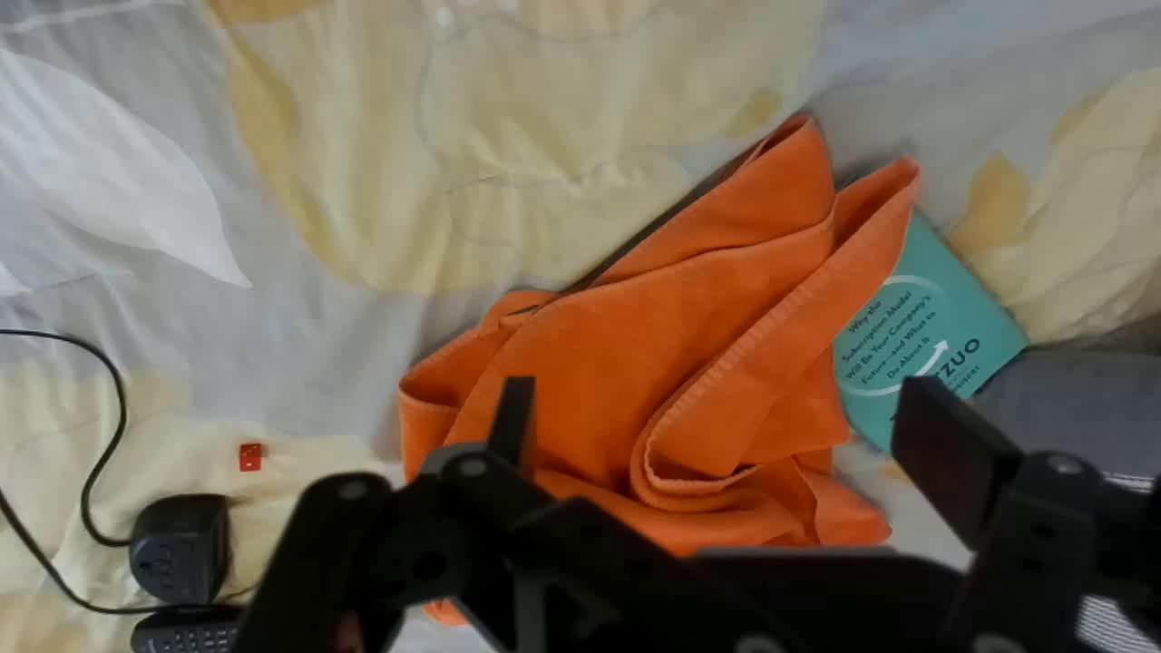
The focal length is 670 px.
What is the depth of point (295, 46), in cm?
41.7
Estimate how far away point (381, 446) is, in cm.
54.8
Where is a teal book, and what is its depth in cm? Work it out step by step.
Pixel: (926, 336)
Endpoints: (840, 396), (973, 278)
Apparent size = √((973 - 840)² + (396 - 278)²) = 178 px
True size ≈ 14.5 cm
Depth = focal length · true size / apparent size = 670 · 14.5 / 178 = 54.6 cm
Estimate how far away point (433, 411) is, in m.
0.496
